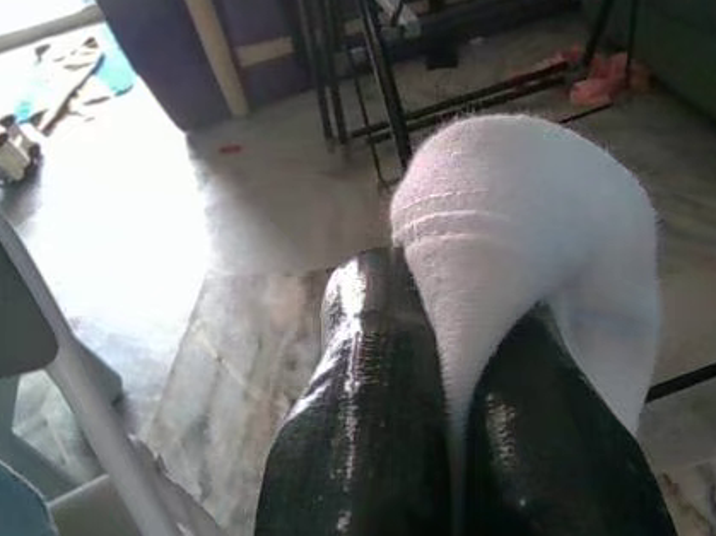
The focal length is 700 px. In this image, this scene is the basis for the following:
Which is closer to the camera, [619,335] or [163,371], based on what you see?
[619,335]

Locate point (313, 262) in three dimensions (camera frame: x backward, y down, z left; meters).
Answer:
(-1.261, -0.011, 0.079)

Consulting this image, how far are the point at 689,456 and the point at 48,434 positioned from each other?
3.012 feet

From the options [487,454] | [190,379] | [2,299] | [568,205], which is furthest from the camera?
[190,379]

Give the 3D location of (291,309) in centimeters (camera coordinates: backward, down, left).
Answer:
(-118.7, 7.1, 11.2)

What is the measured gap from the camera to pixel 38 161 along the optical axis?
1701 mm

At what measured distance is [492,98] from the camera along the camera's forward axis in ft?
4.801

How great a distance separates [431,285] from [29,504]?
0.414 m

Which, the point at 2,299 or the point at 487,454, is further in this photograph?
the point at 2,299

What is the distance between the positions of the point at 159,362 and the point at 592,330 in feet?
3.720

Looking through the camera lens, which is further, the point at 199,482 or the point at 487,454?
the point at 199,482

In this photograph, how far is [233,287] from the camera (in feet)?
4.111

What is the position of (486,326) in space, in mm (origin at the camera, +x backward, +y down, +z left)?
(-66, 6, -12)

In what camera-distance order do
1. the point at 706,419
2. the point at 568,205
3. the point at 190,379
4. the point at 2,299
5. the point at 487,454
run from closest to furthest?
the point at 487,454, the point at 568,205, the point at 2,299, the point at 706,419, the point at 190,379

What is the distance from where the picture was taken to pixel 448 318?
6.7 cm

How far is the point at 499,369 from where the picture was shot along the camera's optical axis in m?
0.063

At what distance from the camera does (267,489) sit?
0.063 meters

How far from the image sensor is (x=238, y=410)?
3.454ft

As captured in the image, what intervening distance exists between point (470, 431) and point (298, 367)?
1045 mm

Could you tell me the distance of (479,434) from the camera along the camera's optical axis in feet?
0.199

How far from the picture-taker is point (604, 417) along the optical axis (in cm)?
6.0

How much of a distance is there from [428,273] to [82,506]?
21.39 inches

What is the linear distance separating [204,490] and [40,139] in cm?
118.0
